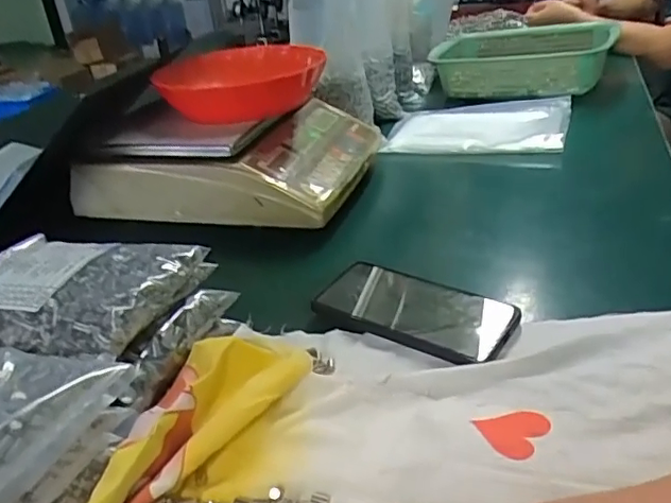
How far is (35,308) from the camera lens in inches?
15.73

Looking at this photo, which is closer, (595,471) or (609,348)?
(595,471)

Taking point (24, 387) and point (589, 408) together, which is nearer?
point (24, 387)

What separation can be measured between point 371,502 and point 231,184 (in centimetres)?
38.7

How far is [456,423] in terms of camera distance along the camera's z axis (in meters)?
0.402

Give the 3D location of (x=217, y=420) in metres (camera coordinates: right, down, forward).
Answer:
(-0.077, 0.110, 0.397)

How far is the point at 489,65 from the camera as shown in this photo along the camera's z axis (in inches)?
39.48

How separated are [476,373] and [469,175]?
0.409 meters

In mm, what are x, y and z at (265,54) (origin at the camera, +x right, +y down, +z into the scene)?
(-92, -260, 807)

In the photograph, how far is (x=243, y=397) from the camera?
1.351ft

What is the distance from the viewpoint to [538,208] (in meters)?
0.668

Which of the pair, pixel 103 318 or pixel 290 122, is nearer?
pixel 103 318

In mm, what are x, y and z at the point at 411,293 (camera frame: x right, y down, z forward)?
(64, 36, 517)

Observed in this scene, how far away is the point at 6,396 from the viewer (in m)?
0.324

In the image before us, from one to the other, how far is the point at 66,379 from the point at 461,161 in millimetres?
616

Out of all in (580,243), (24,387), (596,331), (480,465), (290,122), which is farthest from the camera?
(290,122)

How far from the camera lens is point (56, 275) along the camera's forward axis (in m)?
0.429

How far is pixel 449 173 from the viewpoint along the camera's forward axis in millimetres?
809

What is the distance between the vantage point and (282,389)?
16.71 inches

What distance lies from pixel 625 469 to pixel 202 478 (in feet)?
0.849

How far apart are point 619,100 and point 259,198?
0.732 metres

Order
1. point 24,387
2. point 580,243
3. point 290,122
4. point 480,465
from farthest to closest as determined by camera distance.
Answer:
point 290,122, point 580,243, point 480,465, point 24,387

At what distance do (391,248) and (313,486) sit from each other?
0.343 meters
